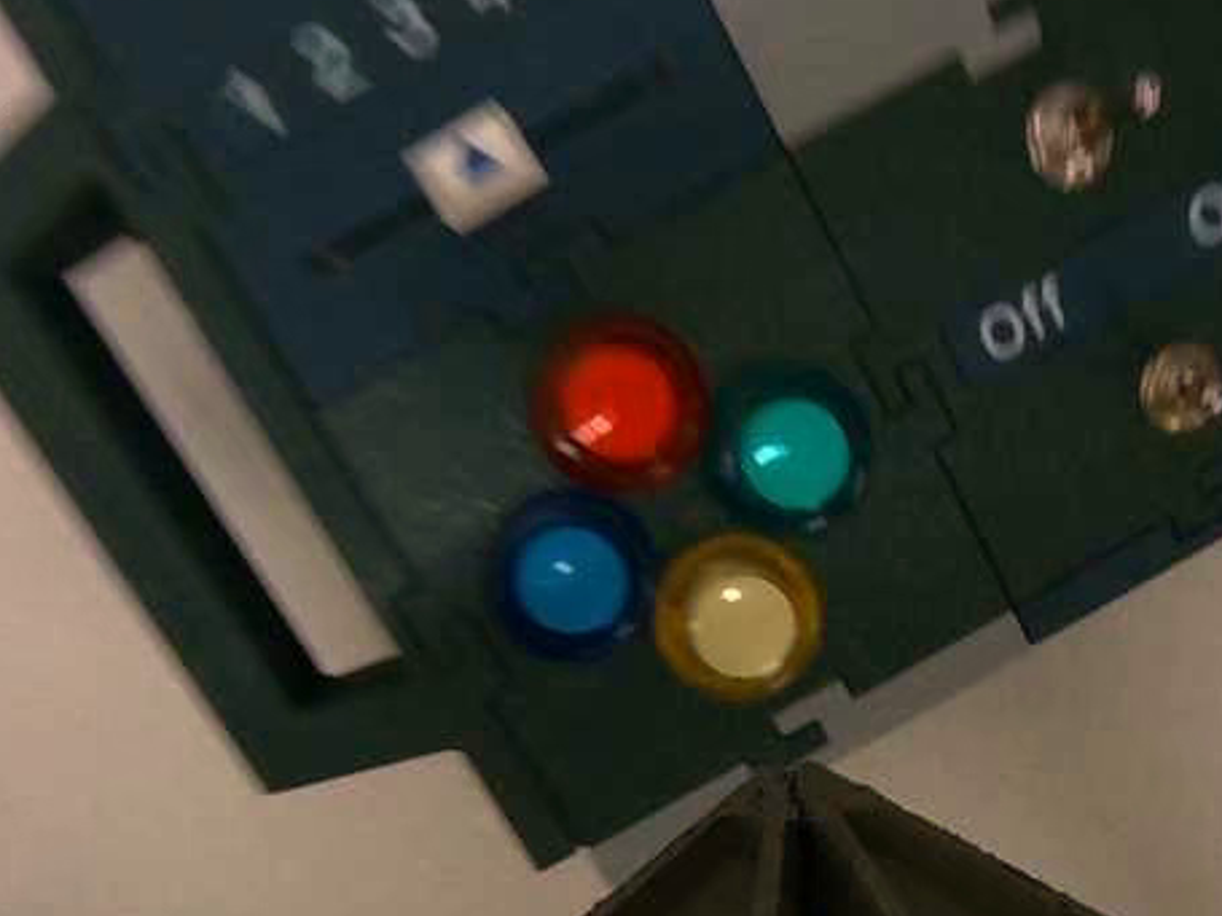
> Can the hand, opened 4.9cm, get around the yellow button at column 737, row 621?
yep
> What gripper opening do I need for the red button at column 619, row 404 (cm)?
approx. 3.2cm
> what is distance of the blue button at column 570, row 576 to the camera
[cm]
approx. 21.5cm
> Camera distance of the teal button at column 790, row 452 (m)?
approx. 0.215m
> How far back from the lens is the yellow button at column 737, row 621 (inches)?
approx. 8.7in
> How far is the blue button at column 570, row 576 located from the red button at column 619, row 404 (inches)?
approx. 1.3in
